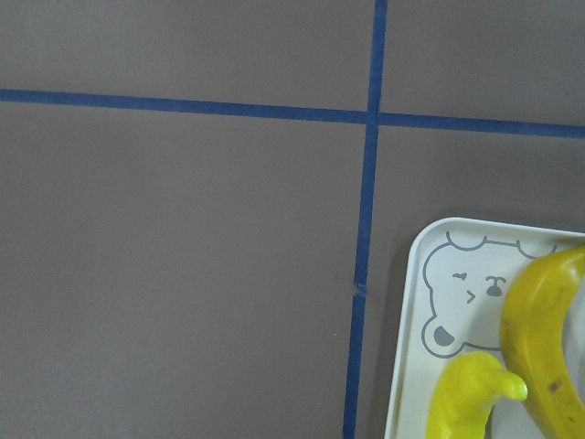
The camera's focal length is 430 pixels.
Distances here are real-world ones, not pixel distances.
pixel (271, 400) → pixel (5, 352) length - 8.7 in.
pixel (23, 359) → pixel (582, 394) length - 17.9 in.
depth to pixel (313, 76) - 13.3 in.
depth reading for pixel (582, 394) - 13.3 in.
camera range to pixel (37, 83) - 13.5 in.
distance camera to pixel (23, 359) - 13.6 in.
pixel (5, 352) depth value - 13.6 in.
